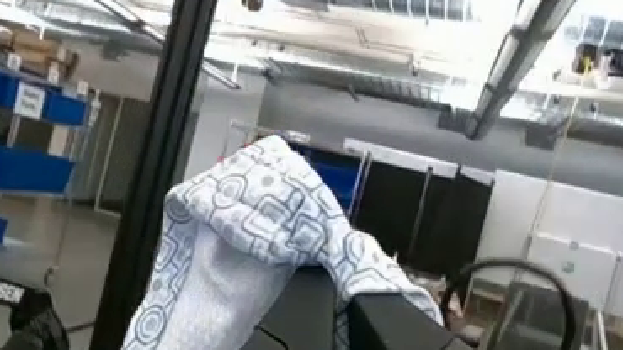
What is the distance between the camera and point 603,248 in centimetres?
434.1

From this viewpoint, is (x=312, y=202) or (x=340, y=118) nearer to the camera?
(x=312, y=202)

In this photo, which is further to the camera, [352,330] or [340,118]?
[340,118]

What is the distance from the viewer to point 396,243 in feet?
13.723

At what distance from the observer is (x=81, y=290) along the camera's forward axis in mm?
4285

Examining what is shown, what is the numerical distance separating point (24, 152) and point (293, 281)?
445.1 cm

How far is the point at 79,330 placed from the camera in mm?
3486

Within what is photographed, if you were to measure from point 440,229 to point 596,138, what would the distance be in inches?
68.60

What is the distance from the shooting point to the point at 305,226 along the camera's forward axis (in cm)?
10.0

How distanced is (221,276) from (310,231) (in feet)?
0.064

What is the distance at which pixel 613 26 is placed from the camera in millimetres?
3991

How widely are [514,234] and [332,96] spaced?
2048 mm

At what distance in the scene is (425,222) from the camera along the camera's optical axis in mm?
4196

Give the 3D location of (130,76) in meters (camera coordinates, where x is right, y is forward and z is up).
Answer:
(-1.801, 5.345, 0.975)

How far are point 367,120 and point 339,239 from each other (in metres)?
5.074

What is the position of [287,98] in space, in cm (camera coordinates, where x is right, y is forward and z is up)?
(-24.3, 529.1, 73.7)

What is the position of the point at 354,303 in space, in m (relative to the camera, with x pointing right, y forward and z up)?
(0.007, 0.087, -0.021)

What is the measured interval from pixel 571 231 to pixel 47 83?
4236 mm

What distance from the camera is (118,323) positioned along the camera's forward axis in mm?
558

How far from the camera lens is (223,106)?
538.2 cm
